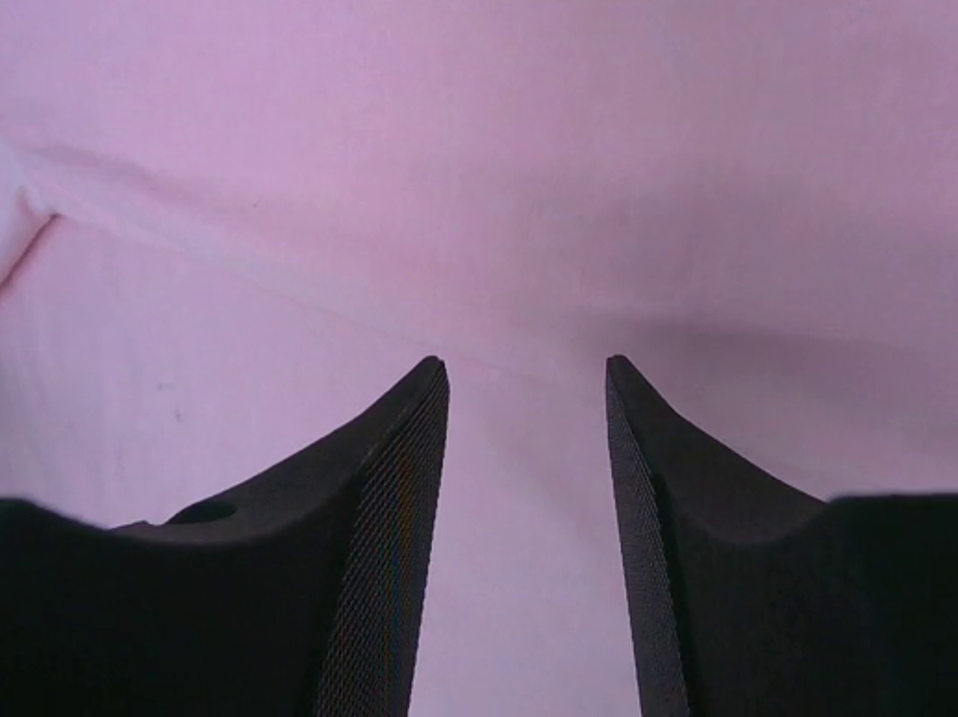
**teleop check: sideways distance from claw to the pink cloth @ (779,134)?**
0.054 m right

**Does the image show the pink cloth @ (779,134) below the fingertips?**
no

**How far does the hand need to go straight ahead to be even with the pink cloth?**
0.042 m

